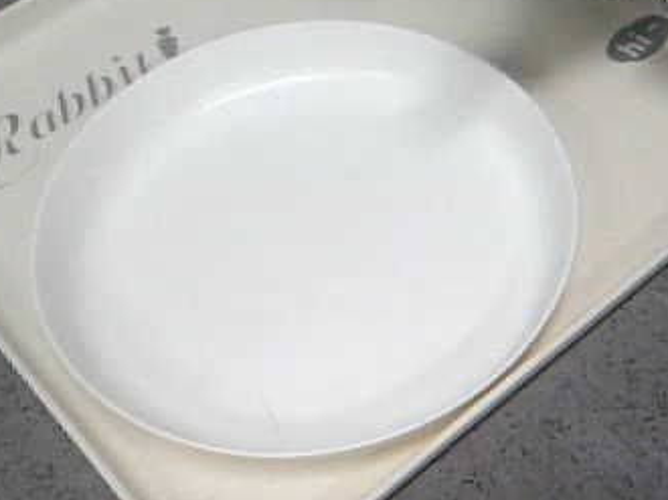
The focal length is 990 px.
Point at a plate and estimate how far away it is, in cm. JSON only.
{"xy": [306, 235], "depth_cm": 35.3}
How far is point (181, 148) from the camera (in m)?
0.373
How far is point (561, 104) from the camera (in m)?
0.380
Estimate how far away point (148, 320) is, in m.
0.338
